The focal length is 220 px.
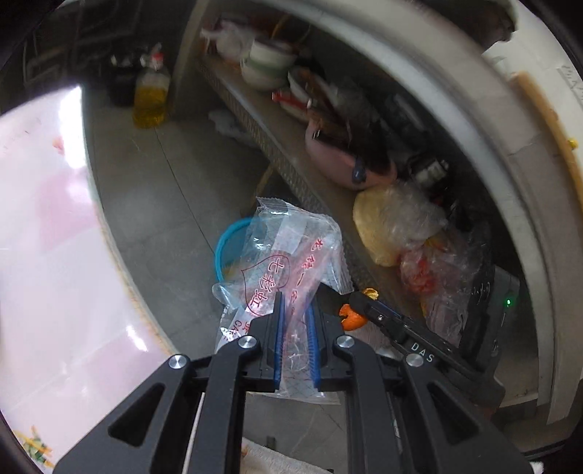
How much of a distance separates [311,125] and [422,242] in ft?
1.19

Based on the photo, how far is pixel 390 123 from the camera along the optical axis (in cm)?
54.7

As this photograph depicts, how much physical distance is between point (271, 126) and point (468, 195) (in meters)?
0.61

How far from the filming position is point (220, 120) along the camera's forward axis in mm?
932

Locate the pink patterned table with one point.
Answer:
(44,255)

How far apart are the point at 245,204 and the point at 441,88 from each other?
74.7 centimetres

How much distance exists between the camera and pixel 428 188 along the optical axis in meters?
0.60

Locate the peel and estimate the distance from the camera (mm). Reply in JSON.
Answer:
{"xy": [352, 315], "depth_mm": 193}

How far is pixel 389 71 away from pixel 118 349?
0.43 metres

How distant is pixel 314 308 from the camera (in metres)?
0.10

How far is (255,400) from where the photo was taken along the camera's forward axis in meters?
0.54

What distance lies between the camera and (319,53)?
2.367ft

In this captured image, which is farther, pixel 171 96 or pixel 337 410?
pixel 171 96

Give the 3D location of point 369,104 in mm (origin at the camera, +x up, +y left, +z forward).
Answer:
(421, -236, 550)

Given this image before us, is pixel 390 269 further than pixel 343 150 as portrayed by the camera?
Yes

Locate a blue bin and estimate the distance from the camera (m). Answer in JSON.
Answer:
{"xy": [228, 244], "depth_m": 0.532}

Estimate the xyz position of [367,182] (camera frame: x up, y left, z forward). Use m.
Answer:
(0.140, -0.173, 0.472)

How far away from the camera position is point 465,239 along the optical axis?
1.234ft

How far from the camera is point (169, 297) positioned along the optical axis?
0.56 meters

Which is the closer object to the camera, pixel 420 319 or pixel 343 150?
pixel 343 150
